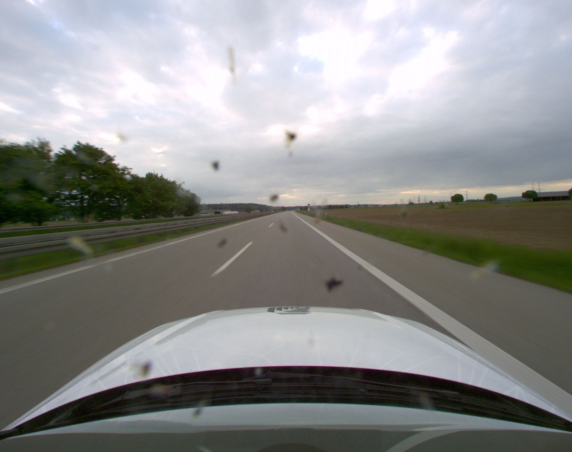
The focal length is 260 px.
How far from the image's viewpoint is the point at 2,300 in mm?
4805

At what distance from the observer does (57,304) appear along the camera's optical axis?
15.0 feet

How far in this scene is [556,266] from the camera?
18.4 feet

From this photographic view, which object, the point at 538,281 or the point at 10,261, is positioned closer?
the point at 538,281

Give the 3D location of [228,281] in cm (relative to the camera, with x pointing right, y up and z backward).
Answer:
(-126, -120, -582)

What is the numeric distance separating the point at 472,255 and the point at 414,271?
256cm

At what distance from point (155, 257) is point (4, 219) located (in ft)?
98.1

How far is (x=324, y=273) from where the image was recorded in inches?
249

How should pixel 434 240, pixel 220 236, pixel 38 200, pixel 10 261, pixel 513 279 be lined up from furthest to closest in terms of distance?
pixel 38 200 > pixel 220 236 > pixel 434 240 > pixel 10 261 > pixel 513 279

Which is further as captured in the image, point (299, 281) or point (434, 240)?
point (434, 240)

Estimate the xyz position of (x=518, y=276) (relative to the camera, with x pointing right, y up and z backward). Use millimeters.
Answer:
(5162, -1099, -5890)

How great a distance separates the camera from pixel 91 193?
117 ft

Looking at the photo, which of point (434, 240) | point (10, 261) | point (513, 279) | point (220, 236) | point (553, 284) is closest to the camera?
point (553, 284)

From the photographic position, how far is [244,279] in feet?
19.9

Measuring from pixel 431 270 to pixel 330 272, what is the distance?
2485mm

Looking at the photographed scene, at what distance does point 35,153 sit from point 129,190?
1209cm

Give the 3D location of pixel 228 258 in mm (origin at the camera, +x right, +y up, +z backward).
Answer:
(-1901, -1039, -8686)

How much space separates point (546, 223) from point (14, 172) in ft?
221

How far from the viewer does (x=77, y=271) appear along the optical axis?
705 centimetres

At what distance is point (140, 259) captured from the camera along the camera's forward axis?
8.75 metres

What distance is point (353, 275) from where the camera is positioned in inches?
241

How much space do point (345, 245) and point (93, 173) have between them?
126ft

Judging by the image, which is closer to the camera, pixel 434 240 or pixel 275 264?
pixel 275 264
